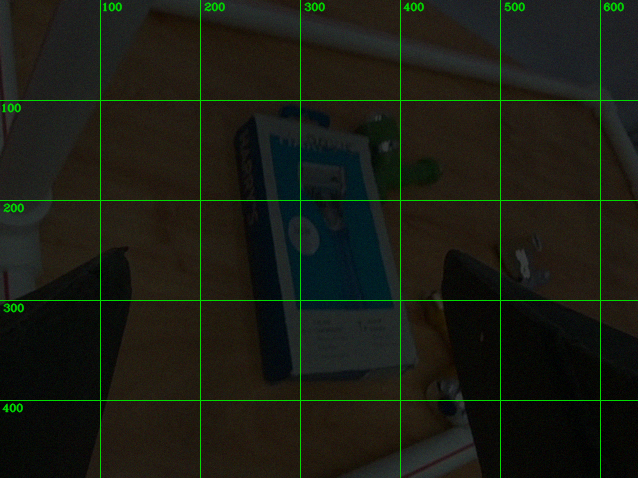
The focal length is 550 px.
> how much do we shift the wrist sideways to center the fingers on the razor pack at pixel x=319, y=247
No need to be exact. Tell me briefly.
21 millimetres to the right.
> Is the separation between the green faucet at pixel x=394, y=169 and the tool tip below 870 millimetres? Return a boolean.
True
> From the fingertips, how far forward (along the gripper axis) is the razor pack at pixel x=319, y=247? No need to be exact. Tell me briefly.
135 millimetres more.
